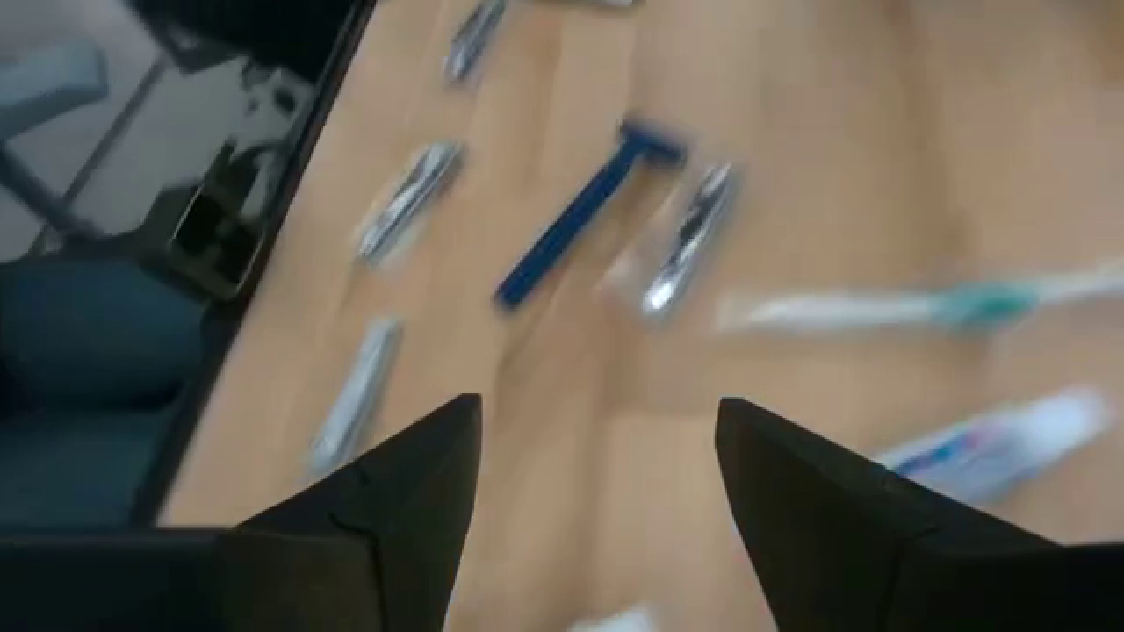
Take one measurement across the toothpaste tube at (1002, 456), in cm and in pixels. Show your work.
True size ≈ 2.1 cm
Edge pixels: (986, 415), (1013, 485)
Size in the image = √((1013 - 986)² + (485 - 415)²) = 75 px
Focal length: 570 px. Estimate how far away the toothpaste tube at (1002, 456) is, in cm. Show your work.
Distance from the camera = focal length × true size / size in the image = 570 × 2.1 / 75 = 16.0 cm
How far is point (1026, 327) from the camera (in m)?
0.203
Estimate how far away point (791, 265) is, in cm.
23.6
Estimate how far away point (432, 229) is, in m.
0.294
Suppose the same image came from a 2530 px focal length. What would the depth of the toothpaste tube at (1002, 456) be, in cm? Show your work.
Distance from the camera = focal length × true size / size in the image = 2530 × 2.1 / 75 = 70.8 cm
